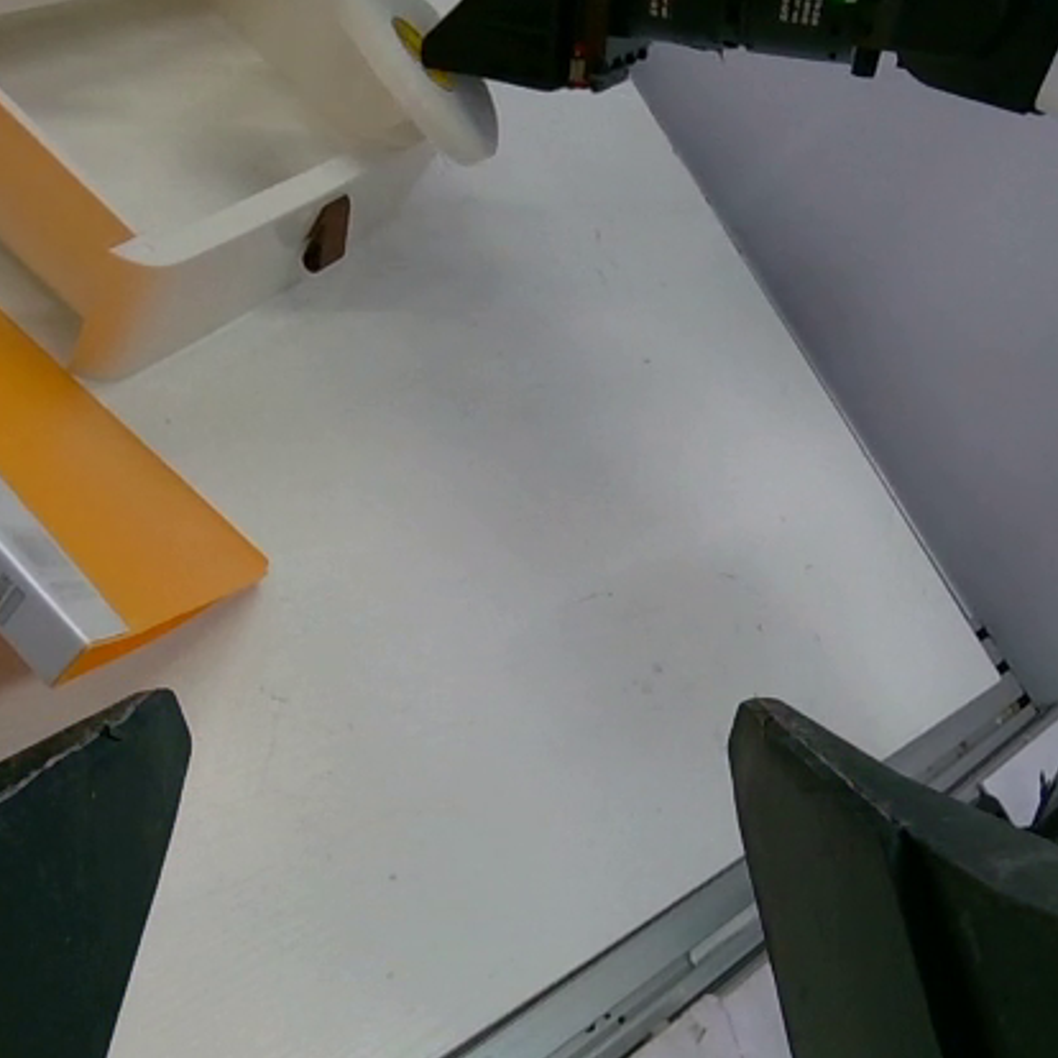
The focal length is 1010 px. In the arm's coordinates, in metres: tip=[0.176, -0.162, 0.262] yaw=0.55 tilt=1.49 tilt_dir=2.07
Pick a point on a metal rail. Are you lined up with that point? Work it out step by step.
Metal rail: at (714, 939)
Spot straight below the gripper: (58, 1011)
Offset right in the picture ≈ 0.293 m
Offset up in the picture ≈ 0.068 m
Picture right, in the arm's axes = (cos(yaw), sin(yaw)) = (cos(0.55), sin(0.55)) = (0.853, 0.523)
Picture up, in the arm's axes = (-sin(yaw), cos(yaw)) = (-0.523, 0.853)
Move = offset right × picture right + offset up × picture up = 0.293 × (0.853, 0.523) + 0.068 × (-0.523, 0.853) = (0.214, 0.211) m
New position = tip + move = (0.176, -0.162) + (0.214, 0.211) = (0.390, 0.049) m
Length of the move = √(0.214² + 0.211²) = 0.301 m
Lined up (within 0.02 m)? 0.301 ≥ 0.02, so no
